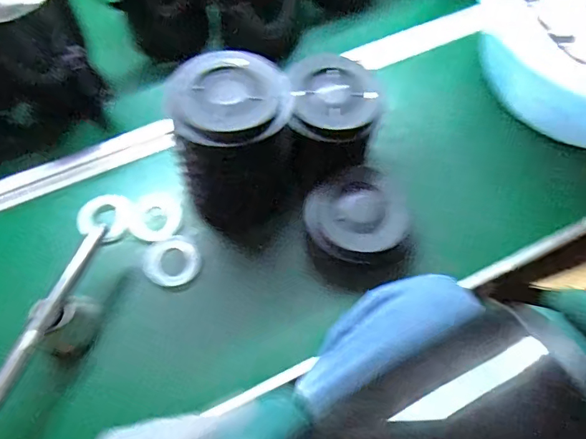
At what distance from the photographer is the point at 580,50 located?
23.20 inches

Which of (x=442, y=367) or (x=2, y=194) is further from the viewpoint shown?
(x=2, y=194)

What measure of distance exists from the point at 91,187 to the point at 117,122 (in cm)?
10.4

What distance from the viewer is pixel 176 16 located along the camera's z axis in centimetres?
64.2

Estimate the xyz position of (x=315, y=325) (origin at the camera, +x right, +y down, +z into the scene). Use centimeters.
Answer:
(2.5, 12.2, 53.3)

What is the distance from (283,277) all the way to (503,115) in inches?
15.69

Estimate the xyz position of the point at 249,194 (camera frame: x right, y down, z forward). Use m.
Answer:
(-0.051, -0.029, 0.545)

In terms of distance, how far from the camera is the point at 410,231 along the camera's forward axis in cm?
52.7

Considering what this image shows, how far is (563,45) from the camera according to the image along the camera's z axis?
1.977 feet

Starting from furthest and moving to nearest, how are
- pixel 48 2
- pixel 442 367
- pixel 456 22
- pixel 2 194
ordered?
pixel 456 22 → pixel 2 194 → pixel 48 2 → pixel 442 367

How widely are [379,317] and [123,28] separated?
502 mm

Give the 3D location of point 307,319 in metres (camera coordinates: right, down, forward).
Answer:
(0.017, 0.115, 0.535)

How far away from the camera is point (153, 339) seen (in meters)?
0.526

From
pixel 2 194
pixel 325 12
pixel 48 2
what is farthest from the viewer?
pixel 325 12

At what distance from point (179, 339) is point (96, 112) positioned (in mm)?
337

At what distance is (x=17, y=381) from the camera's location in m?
0.438

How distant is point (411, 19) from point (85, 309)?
0.673 m

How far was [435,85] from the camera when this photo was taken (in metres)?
0.663

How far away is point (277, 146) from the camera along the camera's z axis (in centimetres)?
52.7

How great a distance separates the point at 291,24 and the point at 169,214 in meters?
0.342

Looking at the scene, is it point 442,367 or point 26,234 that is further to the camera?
point 26,234

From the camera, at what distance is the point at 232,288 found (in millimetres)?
543

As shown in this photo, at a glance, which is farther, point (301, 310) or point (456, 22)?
point (456, 22)
